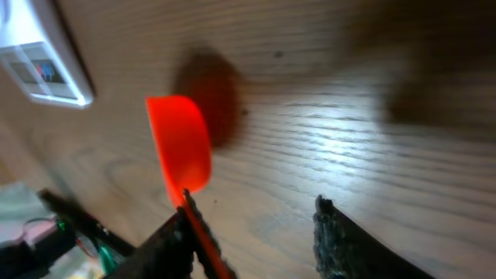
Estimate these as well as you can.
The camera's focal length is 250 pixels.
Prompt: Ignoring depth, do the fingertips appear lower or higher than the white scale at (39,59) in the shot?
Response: Lower

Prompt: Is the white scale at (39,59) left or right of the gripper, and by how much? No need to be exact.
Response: Left: 8 inches

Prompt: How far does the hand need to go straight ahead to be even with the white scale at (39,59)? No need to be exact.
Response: 7 inches

